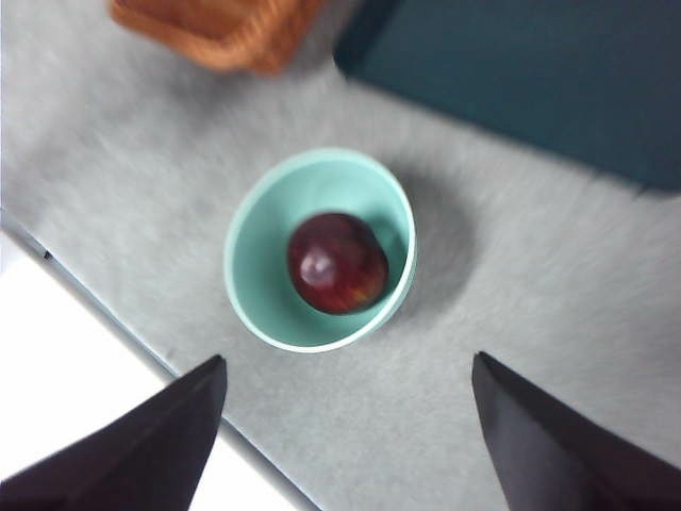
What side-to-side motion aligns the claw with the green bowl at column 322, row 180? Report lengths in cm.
Left by 1.8 centimeters.
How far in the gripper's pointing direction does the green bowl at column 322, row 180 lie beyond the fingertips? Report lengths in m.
0.213 meters.
